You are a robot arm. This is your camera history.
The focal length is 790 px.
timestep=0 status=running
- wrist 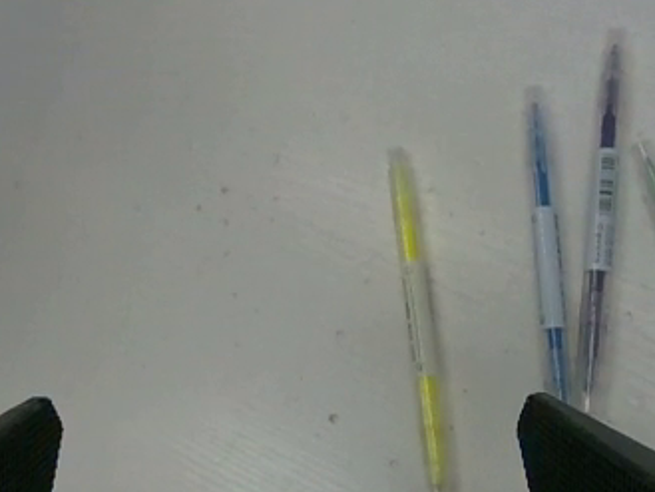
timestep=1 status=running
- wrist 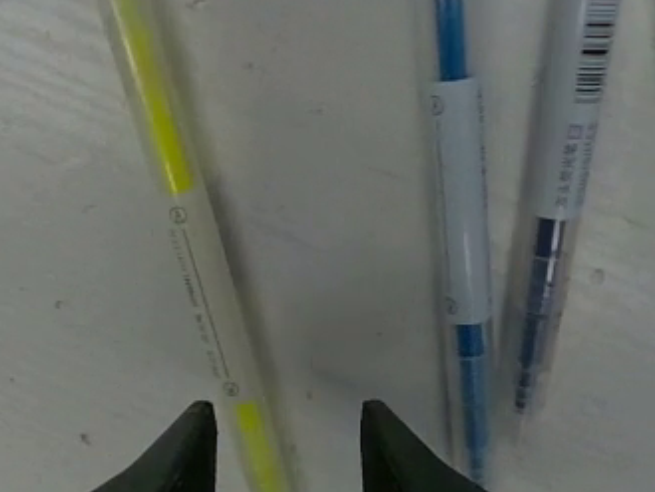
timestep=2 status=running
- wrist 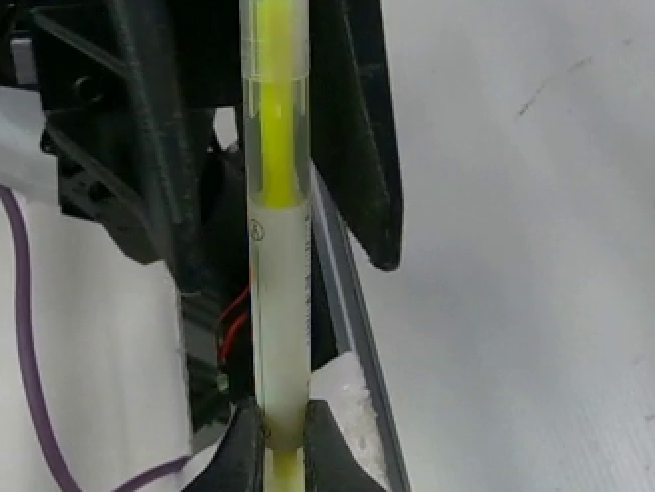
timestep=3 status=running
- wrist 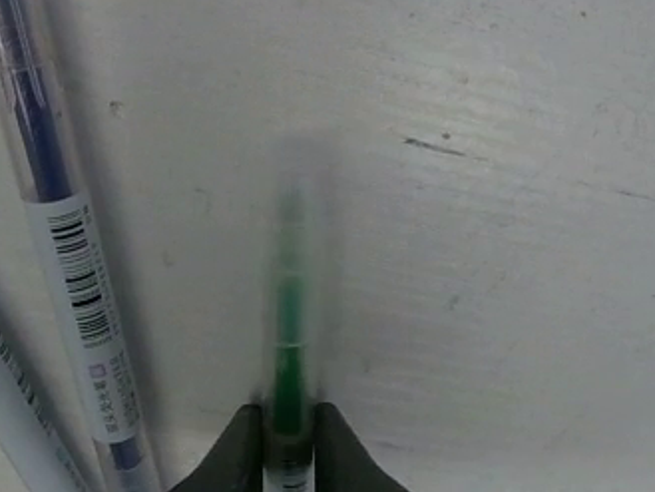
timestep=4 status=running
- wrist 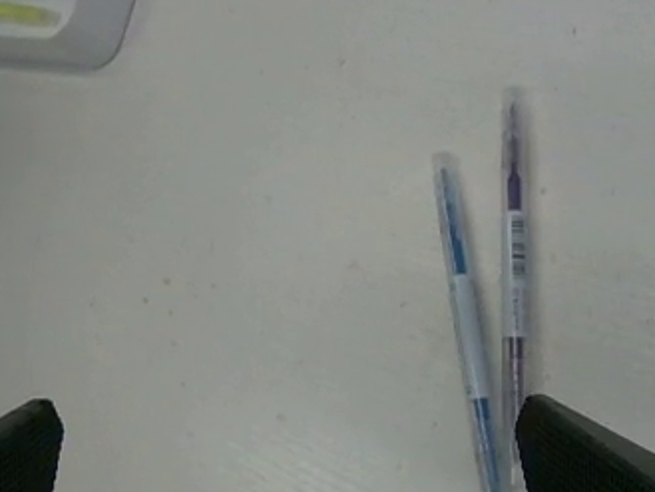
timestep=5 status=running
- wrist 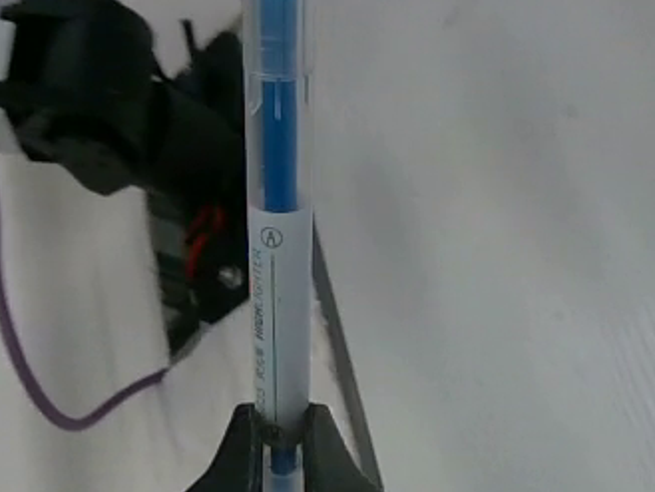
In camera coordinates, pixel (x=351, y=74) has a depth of 45.5cm.
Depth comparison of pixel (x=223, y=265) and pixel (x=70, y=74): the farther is pixel (x=223, y=265).
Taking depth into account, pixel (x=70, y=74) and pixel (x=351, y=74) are 15.8cm apart.
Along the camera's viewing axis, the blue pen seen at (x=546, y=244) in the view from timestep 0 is 30.4cm out.
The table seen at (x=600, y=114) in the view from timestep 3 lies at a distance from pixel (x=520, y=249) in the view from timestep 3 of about 2.5cm.
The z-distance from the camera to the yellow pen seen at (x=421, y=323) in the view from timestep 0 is 31.7cm.
